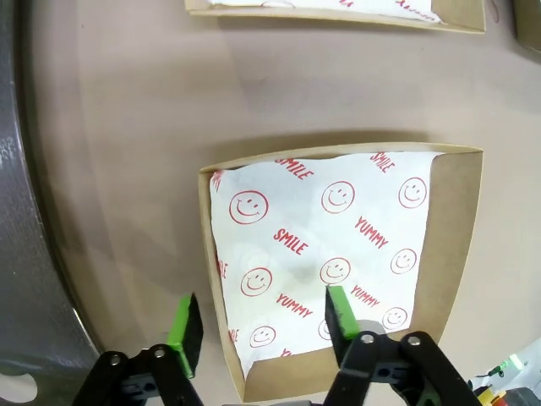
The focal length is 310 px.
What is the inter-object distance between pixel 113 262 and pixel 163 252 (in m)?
0.03

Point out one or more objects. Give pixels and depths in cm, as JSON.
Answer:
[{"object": "empty box", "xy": [452, 238], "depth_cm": 15.0}]

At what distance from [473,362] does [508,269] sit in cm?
12.0

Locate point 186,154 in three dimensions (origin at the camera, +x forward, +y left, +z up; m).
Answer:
(0.135, 0.038, 0.024)

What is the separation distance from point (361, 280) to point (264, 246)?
0.06m

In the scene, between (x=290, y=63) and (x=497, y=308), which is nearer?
(x=290, y=63)

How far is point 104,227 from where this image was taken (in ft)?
0.46

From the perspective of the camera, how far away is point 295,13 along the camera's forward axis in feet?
0.34

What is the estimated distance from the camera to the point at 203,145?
13.5 centimetres

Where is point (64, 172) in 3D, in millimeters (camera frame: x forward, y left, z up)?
(129, 103, 17)

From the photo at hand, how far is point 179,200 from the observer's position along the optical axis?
0.14 meters

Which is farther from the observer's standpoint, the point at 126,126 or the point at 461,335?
the point at 461,335

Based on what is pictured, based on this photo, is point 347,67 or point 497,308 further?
point 497,308

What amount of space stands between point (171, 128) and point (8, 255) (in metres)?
0.13

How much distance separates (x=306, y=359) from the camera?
7.20 inches

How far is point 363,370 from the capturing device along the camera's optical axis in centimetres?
8.0

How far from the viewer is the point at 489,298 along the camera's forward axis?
20.4 centimetres

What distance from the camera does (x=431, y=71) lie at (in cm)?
13.4
